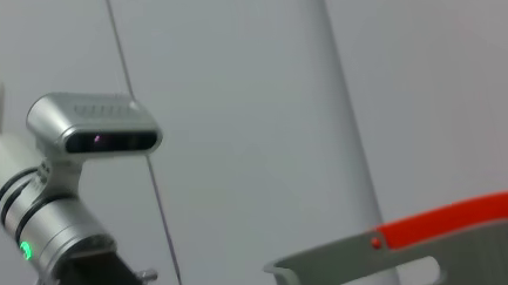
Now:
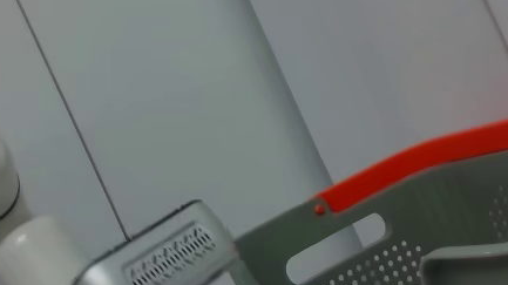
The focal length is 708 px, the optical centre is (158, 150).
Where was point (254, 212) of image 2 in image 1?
[299, 237]
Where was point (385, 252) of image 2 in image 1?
out of view
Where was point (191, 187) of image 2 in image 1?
[242, 200]
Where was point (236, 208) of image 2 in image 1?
[283, 229]
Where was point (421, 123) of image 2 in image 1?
[491, 176]
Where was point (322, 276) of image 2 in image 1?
out of view
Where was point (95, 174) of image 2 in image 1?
[150, 171]
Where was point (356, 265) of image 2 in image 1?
out of view
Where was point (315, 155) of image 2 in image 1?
[370, 191]
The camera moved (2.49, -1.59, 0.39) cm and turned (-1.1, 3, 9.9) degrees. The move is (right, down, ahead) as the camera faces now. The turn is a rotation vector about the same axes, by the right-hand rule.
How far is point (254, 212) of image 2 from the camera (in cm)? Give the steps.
Match in image 1: (299, 237)
Lens distortion: small
Corrected for the turn = (299, 237) rotated by (1.1, -3, -9.9) degrees = (272, 200)
Parallax in x = 272 - 254 = 18 px
Pixels from centre = 272 - 158 = 114 px
Depth = (focal length · move right - pixels from centre · move ahead) / parallax = (708 · 2.49 - 114 · 0.39) / 18 = (1762.92 - 44.46) / 18 = 1718.46 / 18 = 95.5 cm
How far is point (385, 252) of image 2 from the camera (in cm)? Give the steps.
Match in image 1: out of view, so can't triangulate
Depth by eye ≈ 65.5 cm
